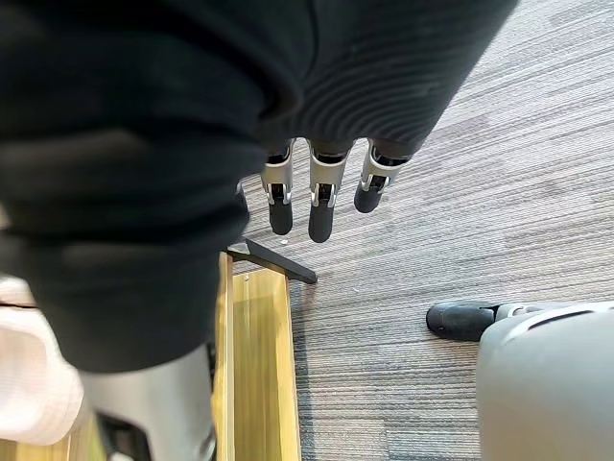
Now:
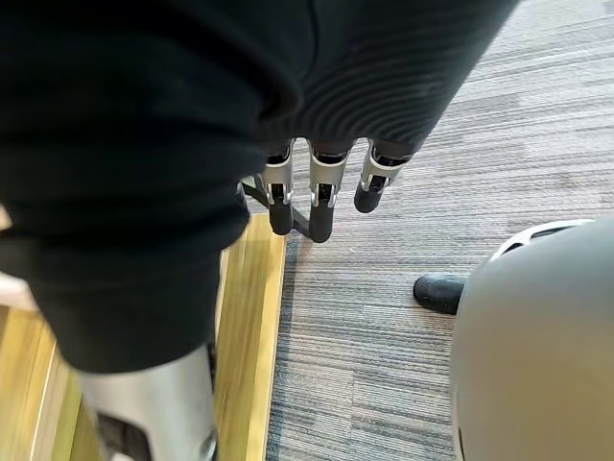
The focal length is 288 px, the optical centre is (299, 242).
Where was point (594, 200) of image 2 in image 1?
[585, 202]
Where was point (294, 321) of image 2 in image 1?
[311, 374]
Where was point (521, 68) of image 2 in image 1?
[483, 91]
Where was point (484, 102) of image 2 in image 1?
[454, 127]
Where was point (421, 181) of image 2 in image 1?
[410, 212]
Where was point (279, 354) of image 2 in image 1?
[302, 413]
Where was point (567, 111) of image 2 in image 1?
[537, 123]
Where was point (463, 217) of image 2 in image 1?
[460, 240]
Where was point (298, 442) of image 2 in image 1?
out of view
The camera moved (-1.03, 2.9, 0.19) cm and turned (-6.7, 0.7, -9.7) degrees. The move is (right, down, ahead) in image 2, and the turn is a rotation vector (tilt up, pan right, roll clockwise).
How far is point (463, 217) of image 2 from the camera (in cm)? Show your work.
In image 1: (460, 240)
Lens distortion: small
Corrected for the turn = (460, 240) rotated by (6.7, -0.7, 9.7) degrees = (457, 233)
Parallax in y = 233 − 217 = 16 px
Pixels from centre = 233 − 242 = -9 px
Depth = (focal length × move down − pixels from centre × move ahead) / parallax = (288 × 2.9 − (-9) × 0.19) / 16 = (835.2 − (-1.71)) / 16 = 836.91 / 16 = 52.3 cm
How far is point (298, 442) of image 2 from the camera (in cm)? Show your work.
In image 1: out of view, so can't triangulate
Estimated depth ≈ 54.9 cm
